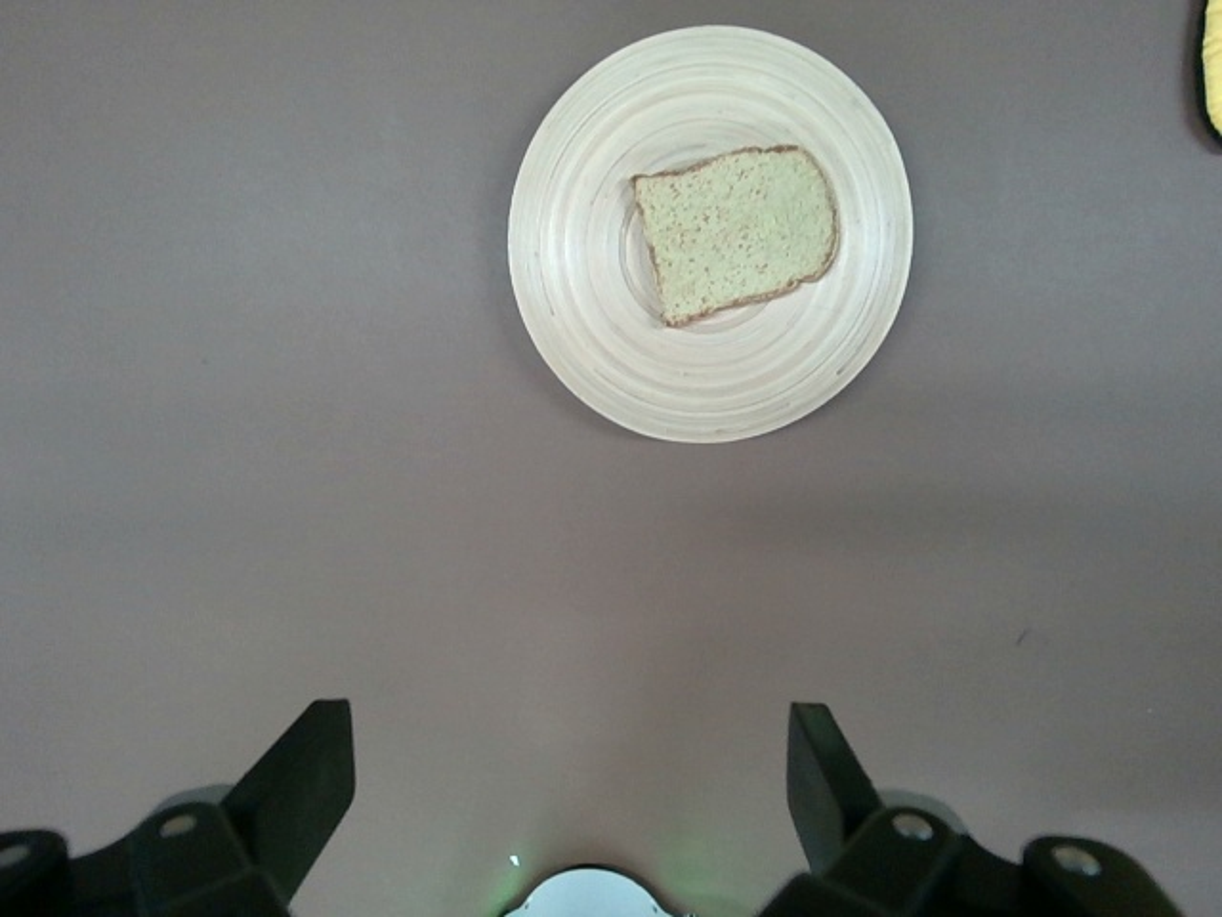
Query: Measure the width of the bread at (739,224) from the image.
Result: 14.2 centimetres.
Query: What's the z-distance of the plate at (684,96) from the camera?
Result: 55.1 centimetres.
Query: Checking: how far is the bread at (739,224) from my camera right now?
Result: 56.1 centimetres.
